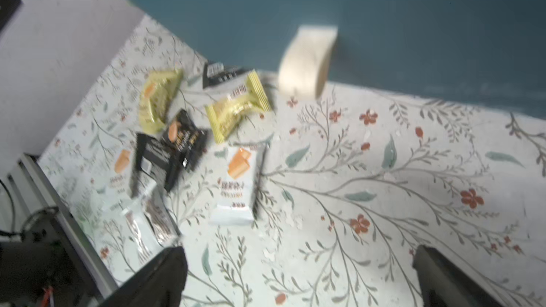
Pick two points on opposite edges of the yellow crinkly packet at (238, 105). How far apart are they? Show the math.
Actual size: about 8.3 cm
Edge pixels: (210, 124), (263, 89)
Size in pixels = sqrt((263 - 210)^2 + (124 - 89)^2) = 64 px
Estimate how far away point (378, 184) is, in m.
0.222
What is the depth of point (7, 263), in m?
0.273
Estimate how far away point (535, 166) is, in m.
0.184
